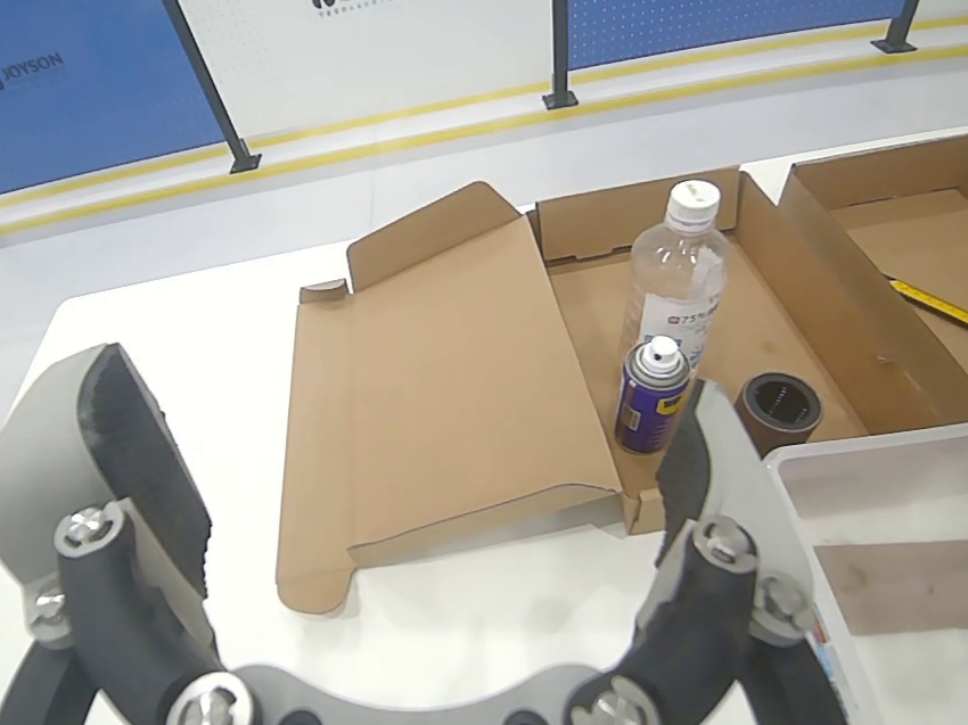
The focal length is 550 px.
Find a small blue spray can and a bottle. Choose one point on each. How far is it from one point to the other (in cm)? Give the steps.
Small blue spray can: pixel (657, 372), depth ≈ 36.5 cm
Bottle: pixel (678, 260), depth ≈ 36.8 cm
Offset in the image plane ≈ 7.8 cm
Depth offset = 36.8 - 36.5 = 0.3 cm
Distance = sqrt(offset in the image plane^2 + depth offset^2) = sqrt(7.8^2 + 0.3^2) = 7.8 cm
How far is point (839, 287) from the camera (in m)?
0.42
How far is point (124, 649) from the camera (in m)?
0.07
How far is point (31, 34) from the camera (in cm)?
216.0
